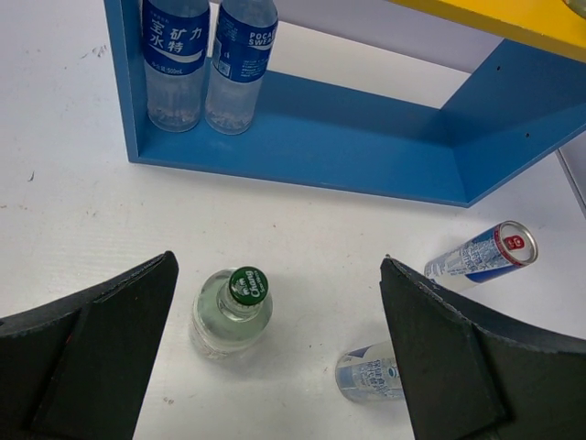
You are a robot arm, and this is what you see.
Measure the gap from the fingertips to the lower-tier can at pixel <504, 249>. 32.5 cm
